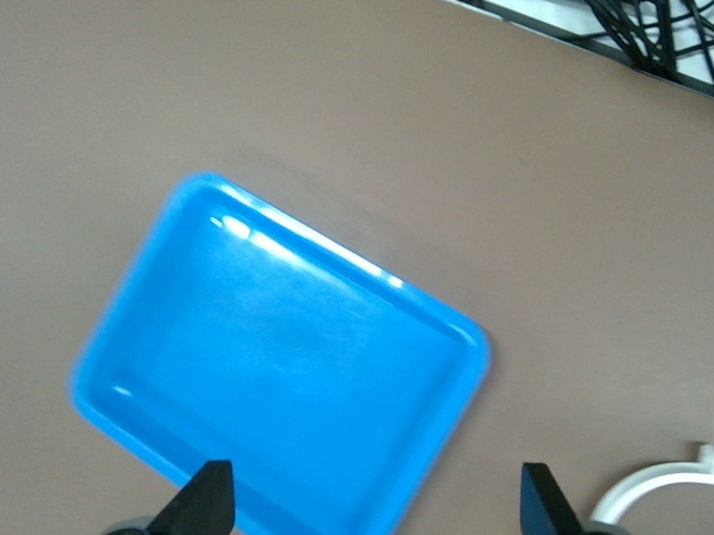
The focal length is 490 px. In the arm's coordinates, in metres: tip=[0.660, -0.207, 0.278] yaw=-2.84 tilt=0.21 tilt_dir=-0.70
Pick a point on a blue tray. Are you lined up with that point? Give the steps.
Blue tray: pixel (191, 326)
Spot straight below the gripper: (433, 401)
Gap right in the image ~ -0.236 m
Gap up in the image ~ 0.073 m
Image right, in the arm's axes = (cos(yaw), sin(yaw)) = (cos(-2.84), sin(-2.84)) = (-0.955, -0.297)
Image up, in the arm's axes = (-sin(yaw), cos(yaw)) = (0.297, -0.955)
Move = gap right * image right + gap up * image up = -0.236 * (-0.955, -0.297) + 0.073 * (0.297, -0.955) = (0.247, 0.000) m
Goal = tip + move = (0.660, -0.207) + (0.247, 0.000) = (0.907, -0.207) m
Distance to move = sqrt(0.247**2 + 0.000**2) = 0.247 m
Lined up (within 0.02 m)? 0.247 >= 0.02, so no
